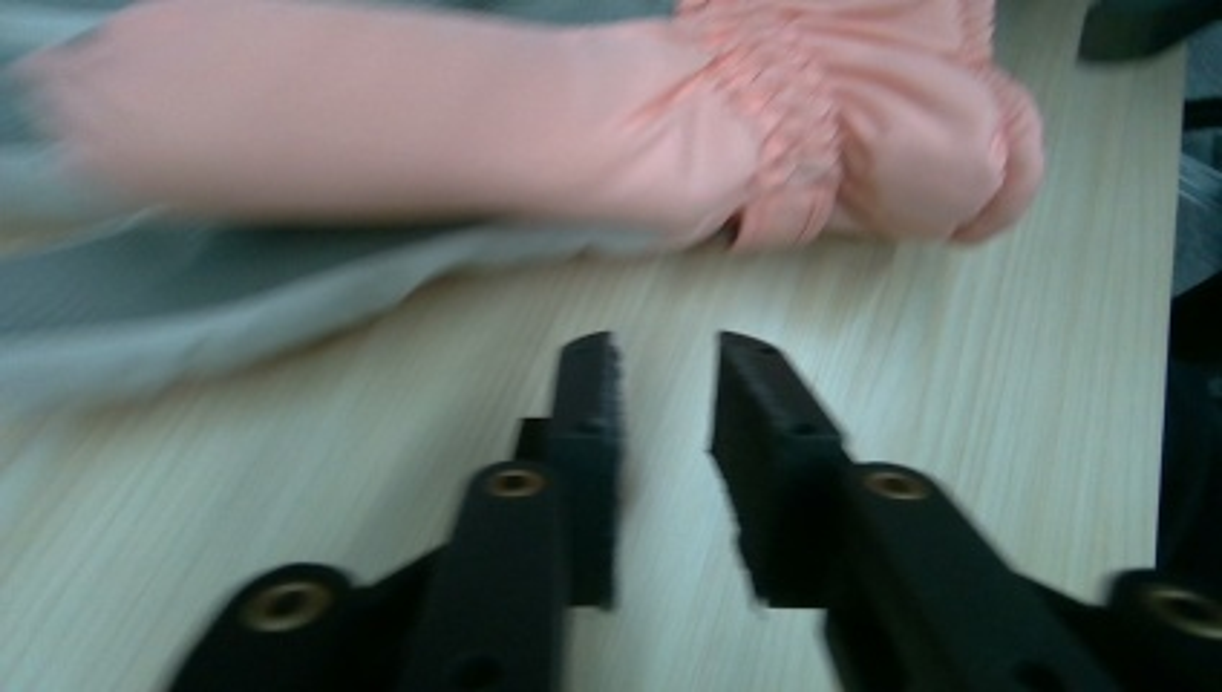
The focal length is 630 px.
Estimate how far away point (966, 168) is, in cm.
11.9
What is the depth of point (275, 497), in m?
0.12
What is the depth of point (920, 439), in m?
0.15
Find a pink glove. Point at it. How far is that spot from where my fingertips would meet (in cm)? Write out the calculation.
Where the fingertips would meet: pixel (664, 387), depth: about 11.4 cm
Pink glove: pixel (796, 116), depth: about 11.9 cm
Ahead = object depth - fingertip depth = 11.9 - 11.4 = 0.5 cm
Right of the fingertips: about 2.6 cm
Down from the fingertips: about -5.1 cm
Distance = sqrt(ahead^2 + right^2 + down^2) = sqrt(0.5^2 + 2.6^2 + (-5.1)^2) = 5.7 cm
